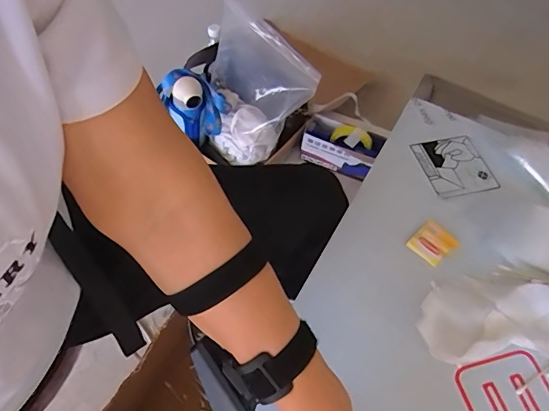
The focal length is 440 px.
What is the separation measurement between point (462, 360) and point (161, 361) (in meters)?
0.59

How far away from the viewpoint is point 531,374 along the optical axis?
441 mm

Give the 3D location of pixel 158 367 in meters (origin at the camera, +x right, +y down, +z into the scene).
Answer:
(-0.221, 0.309, 0.835)

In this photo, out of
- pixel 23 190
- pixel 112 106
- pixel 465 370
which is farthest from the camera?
pixel 465 370

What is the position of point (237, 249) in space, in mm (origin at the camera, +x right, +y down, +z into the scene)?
(-27, 32, 316)

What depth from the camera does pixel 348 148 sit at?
3.429 feet

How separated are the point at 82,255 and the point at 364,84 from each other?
3.598 ft

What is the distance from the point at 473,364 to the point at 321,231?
0.760ft

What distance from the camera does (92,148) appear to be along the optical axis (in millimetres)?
242

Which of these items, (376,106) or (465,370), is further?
(376,106)

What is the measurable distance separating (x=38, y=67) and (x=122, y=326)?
0.983 feet

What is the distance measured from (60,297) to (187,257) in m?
0.13

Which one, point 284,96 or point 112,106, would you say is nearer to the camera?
point 112,106

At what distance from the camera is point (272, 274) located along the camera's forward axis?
330 millimetres

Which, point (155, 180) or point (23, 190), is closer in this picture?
point (23, 190)

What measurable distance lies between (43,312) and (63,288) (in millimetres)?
26

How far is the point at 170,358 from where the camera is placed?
0.84 metres

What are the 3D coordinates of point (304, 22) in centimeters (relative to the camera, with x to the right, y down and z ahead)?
(9.8, -60.7, 144.9)

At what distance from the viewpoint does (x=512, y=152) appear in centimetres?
58.5

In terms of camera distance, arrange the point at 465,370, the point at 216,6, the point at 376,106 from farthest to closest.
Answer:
1. the point at 376,106
2. the point at 216,6
3. the point at 465,370

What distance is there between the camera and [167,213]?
283mm

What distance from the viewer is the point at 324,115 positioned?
3.662ft

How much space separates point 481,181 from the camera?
570mm
